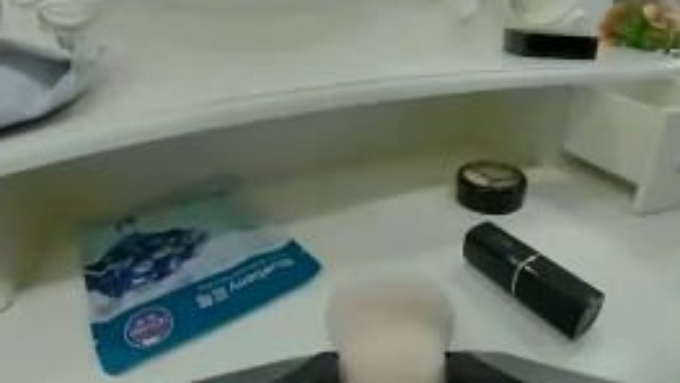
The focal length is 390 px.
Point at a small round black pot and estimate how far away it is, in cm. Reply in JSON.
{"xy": [495, 187], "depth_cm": 25.6}
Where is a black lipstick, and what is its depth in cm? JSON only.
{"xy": [533, 280], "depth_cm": 16.9}
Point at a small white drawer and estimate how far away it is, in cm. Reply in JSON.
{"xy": [663, 141], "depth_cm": 22.1}
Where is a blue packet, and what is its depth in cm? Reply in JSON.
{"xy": [200, 270], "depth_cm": 20.0}
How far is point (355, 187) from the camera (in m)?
0.289
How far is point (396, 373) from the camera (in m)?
0.093
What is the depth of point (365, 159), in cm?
32.6
